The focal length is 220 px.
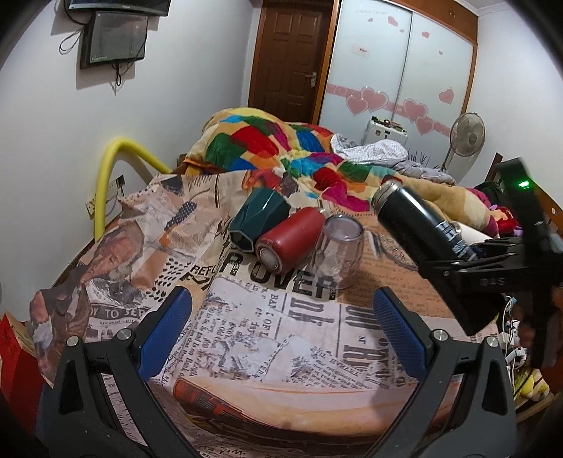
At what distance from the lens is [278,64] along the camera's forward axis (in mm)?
2135

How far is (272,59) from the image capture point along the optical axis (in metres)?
2.103

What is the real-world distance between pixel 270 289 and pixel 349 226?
0.133 m

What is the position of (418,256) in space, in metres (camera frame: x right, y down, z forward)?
(0.150, 0.032, 0.200)

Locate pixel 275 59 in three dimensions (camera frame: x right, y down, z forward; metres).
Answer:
(-0.077, -2.072, 2.098)

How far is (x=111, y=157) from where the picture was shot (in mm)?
828

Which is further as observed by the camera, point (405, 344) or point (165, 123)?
point (165, 123)

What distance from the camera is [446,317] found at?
0.254m

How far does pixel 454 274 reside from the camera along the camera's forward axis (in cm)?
14.8

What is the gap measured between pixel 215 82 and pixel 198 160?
1.579 metres

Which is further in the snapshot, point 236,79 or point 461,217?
point 236,79

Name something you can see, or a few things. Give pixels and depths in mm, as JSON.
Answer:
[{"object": "bed", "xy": [281, 334], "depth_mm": 234}]

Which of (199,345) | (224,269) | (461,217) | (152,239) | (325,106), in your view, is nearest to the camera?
(199,345)

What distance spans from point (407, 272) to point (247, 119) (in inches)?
30.87

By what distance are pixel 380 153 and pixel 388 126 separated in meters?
0.988

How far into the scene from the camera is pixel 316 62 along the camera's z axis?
2.027 m

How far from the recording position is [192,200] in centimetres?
60.9

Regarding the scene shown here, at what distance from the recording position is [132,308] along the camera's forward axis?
0.275m
